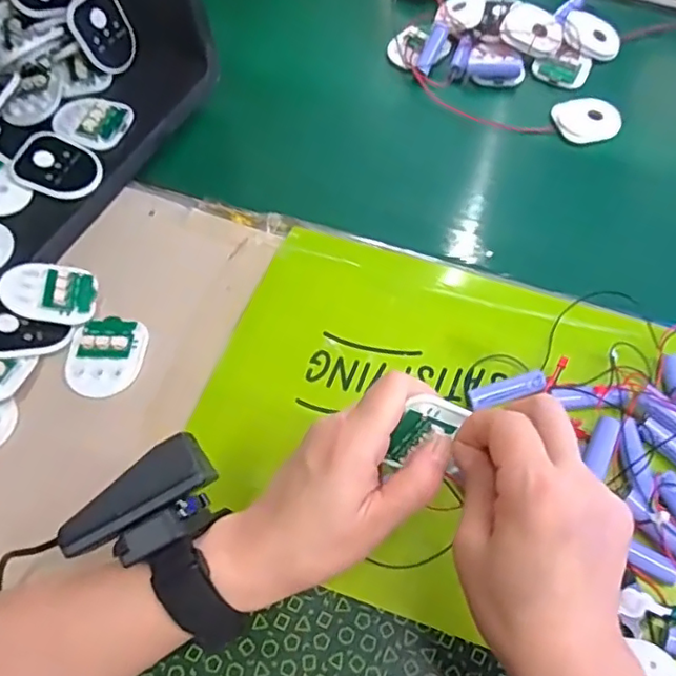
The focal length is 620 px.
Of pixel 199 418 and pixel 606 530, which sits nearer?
pixel 606 530

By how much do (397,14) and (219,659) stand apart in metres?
0.643

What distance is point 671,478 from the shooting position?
13.96 inches

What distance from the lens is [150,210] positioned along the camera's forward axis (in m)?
0.498

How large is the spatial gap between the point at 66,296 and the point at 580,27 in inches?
20.94

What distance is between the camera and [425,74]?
0.593m

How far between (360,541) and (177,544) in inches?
3.26

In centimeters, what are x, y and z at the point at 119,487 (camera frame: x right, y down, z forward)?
(-10.0, 6.9, 29.0)

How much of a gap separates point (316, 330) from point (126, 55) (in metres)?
0.315

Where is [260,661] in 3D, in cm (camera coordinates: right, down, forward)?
(-4.1, 17.3, 32.7)

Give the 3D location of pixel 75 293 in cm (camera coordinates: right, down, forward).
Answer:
(-17.9, -2.9, 44.3)

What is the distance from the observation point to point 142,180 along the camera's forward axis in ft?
1.736

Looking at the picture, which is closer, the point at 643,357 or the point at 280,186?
the point at 643,357

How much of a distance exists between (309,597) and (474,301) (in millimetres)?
228

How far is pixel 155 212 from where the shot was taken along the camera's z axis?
497mm

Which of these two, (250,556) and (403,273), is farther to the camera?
(403,273)

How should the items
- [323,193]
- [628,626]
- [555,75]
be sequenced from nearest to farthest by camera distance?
[628,626] < [555,75] < [323,193]

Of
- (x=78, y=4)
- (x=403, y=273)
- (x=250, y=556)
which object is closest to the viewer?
(x=250, y=556)

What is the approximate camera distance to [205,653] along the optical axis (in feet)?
1.087

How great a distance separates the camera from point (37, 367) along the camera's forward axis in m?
0.426

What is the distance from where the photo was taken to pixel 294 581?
0.283 meters

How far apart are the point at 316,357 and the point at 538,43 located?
15.69 inches

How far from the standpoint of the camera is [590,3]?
0.667 meters
